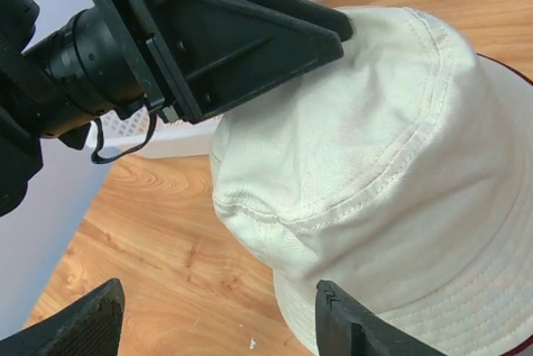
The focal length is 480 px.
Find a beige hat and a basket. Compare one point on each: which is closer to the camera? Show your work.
Beige hat: pixel (397, 178), depth ≈ 20.6 cm
Basket: pixel (183, 138), depth ≈ 65.1 cm
Depths: 20.6 < 65.1
Closer to the camera: beige hat
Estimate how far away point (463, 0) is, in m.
0.534
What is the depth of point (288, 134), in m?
0.248
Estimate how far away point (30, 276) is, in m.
0.844
